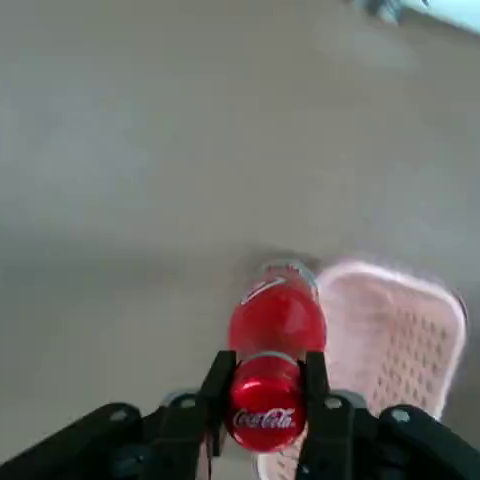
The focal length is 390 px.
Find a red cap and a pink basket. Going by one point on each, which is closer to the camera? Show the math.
Red cap: pixel (267, 415), depth: about 11.8 cm
Pink basket: pixel (396, 327), depth: about 60.0 cm
Compare the depths: 11.8 < 60.0
Closer: red cap
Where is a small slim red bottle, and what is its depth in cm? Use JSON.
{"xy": [276, 325], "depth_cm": 16.6}
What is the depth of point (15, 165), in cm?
52.8
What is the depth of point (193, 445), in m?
0.090
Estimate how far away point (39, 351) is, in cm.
54.6
